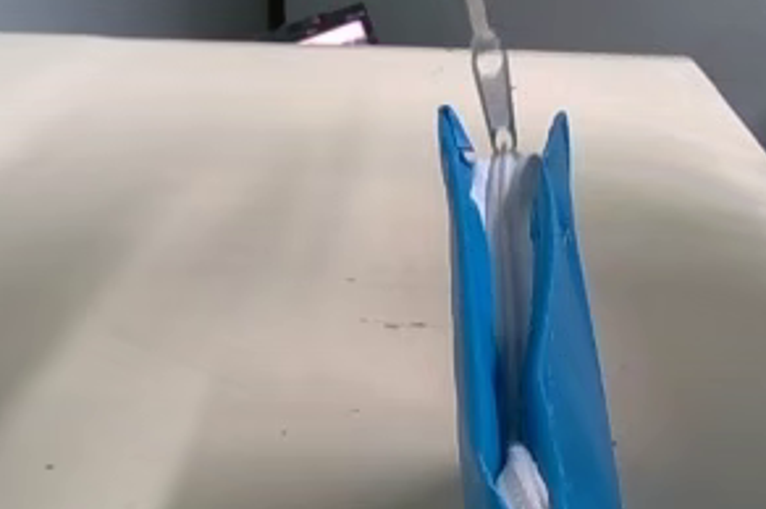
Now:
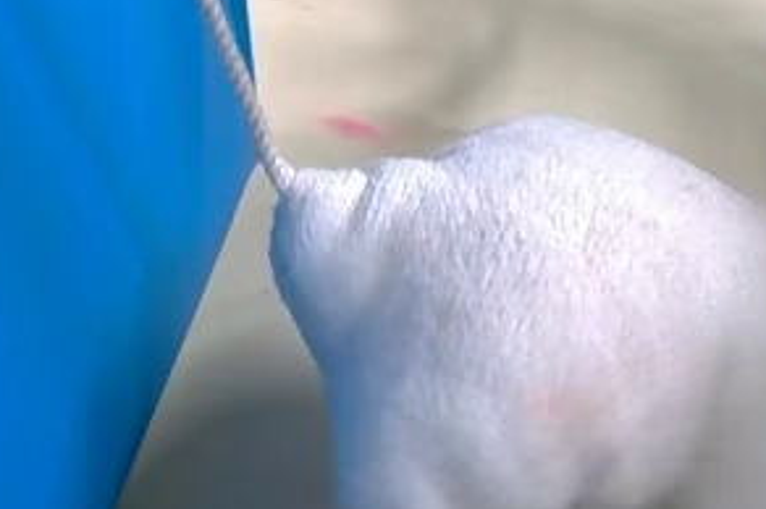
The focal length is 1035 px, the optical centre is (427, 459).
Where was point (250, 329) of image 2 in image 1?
hidden
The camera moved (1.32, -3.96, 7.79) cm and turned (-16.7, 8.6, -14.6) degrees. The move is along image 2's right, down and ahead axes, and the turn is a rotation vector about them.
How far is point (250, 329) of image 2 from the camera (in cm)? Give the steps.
Same point in image 1: hidden, so can't triangulate
Depth by eye ~ 14.9 cm
